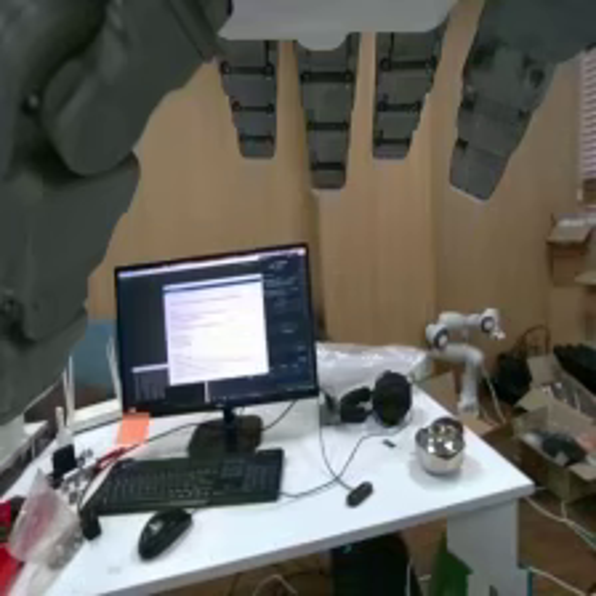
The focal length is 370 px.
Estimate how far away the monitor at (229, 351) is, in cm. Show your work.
Physical size ≈ 53.1 cm
Edge pixels: (122, 360), (313, 344)
Size in the image = √((313 - 122)² + (360 - 344)²) = 192 px
Depth = focal length × physical size / size in the image = 370 × 53.1 / 192 = 102.3 cm
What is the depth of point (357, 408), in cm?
104.4
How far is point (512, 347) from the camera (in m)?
3.02
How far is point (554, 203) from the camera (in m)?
2.96
